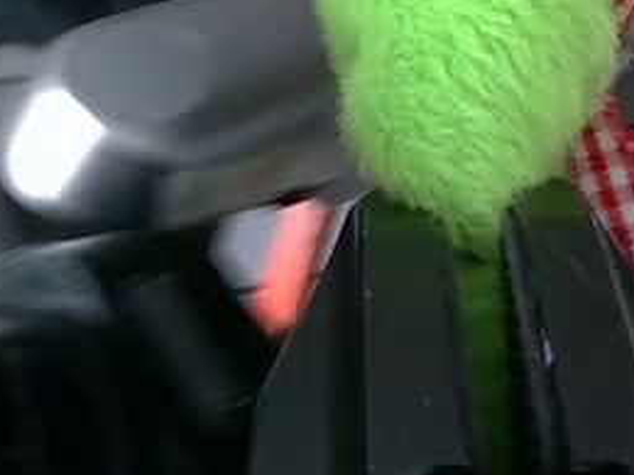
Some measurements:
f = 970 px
straight-line distance the surface at [534, 96] to the surface at [356, 133] - 0.017 metres
sensor-to-surface at [370, 419] distance - 0.065 metres
the surface at [380, 265] camera range - 0.074 metres
real distance the surface at [544, 351] to the surface at [551, 167] - 0.019 metres
the surface at [534, 96] range from camera - 0.080 metres
real distance the surface at [380, 265] to the surface at [395, 280] - 0.002 metres
